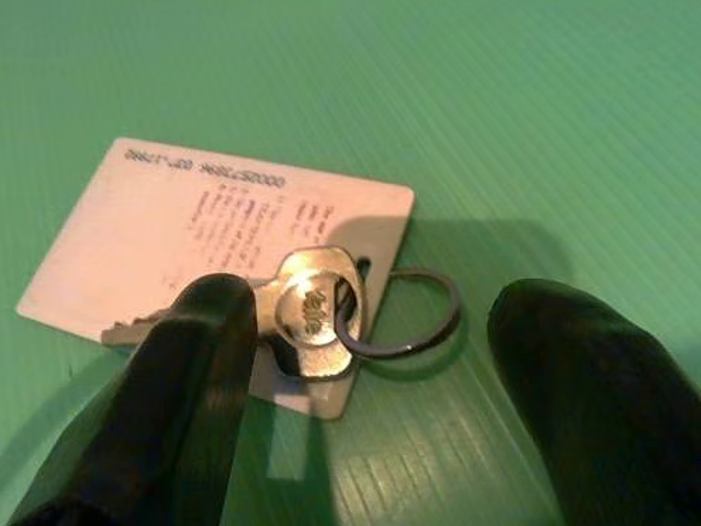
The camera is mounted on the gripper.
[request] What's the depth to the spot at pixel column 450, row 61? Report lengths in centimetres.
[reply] 14.4 cm
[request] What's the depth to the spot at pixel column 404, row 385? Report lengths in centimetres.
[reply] 10.9 cm
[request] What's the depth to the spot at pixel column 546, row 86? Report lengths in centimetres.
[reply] 13.5 cm
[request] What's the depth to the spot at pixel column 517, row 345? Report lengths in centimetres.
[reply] 9.8 cm
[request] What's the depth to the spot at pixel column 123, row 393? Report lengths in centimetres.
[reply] 6.8 cm
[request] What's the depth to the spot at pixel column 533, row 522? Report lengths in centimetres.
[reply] 9.6 cm
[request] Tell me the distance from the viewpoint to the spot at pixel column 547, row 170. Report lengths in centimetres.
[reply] 12.5 cm
